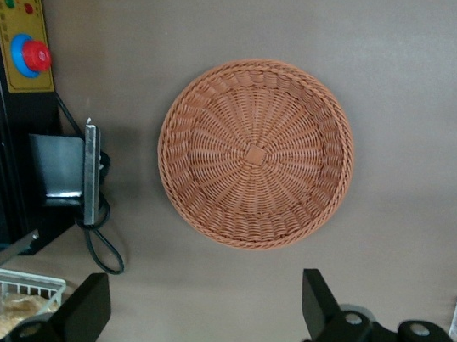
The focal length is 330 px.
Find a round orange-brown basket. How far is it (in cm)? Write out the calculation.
Position in the image: (256, 146)
Opposite edges: (158, 154), (352, 154)
Apparent size = 352 - 158 = 194 px
Physical size ≈ 29.0 cm
Depth = focal length × physical size / apparent size = 330 × 29.0 / 194 = 49.3 cm
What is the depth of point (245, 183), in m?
0.543
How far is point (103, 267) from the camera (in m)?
0.602
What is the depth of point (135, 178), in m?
0.564
